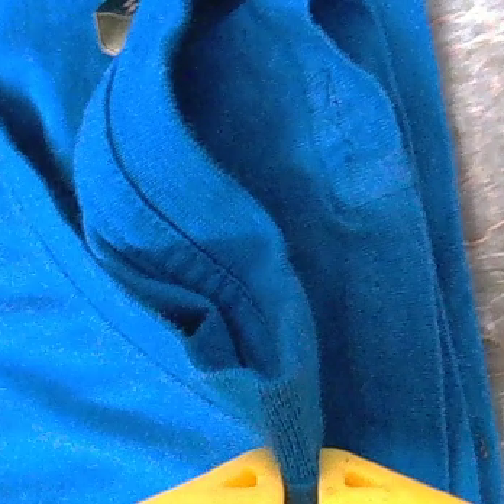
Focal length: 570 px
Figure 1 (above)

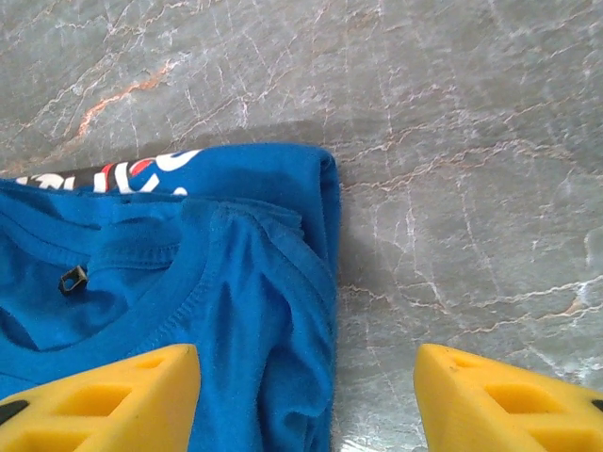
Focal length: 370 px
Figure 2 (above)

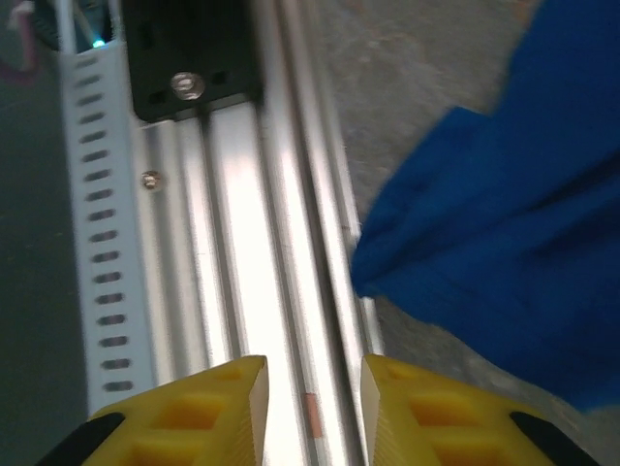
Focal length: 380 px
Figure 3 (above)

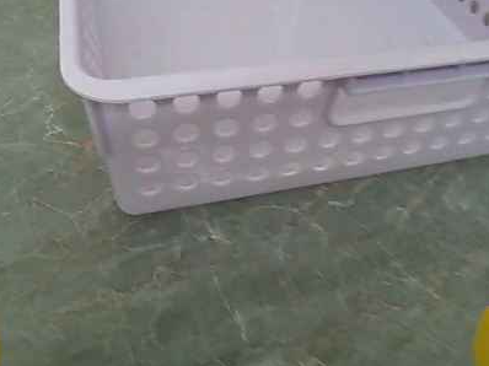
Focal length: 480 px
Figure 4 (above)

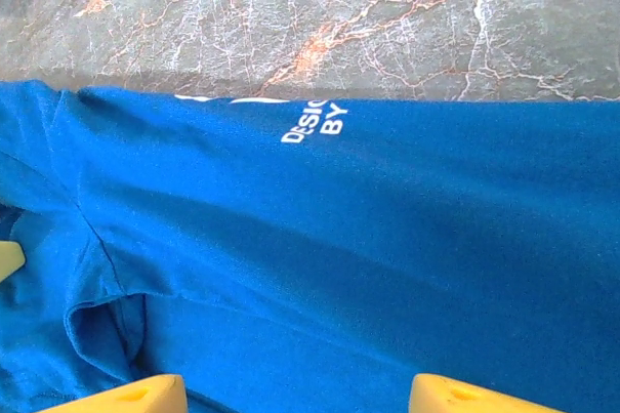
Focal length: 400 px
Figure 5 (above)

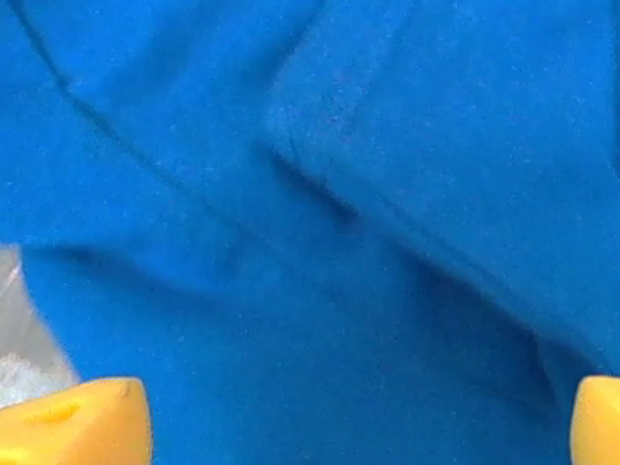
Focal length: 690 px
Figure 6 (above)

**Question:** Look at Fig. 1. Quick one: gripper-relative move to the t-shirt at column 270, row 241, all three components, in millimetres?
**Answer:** Left 7 millimeters, up 27 millimeters and forward 35 millimeters.

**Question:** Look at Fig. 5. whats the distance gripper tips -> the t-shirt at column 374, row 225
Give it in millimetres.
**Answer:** 60 millimeters.

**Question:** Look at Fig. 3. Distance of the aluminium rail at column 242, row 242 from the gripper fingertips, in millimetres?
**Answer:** 96 millimeters.

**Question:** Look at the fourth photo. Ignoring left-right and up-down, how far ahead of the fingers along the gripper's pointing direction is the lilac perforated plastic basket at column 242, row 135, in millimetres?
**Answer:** 87 millimeters.

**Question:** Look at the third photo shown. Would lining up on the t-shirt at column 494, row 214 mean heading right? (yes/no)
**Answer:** Yes.

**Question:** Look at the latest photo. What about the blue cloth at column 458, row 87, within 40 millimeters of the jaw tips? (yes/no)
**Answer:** No.

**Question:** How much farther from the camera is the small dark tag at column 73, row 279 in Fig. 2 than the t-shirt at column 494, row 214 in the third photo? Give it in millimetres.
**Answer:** 39 millimeters.

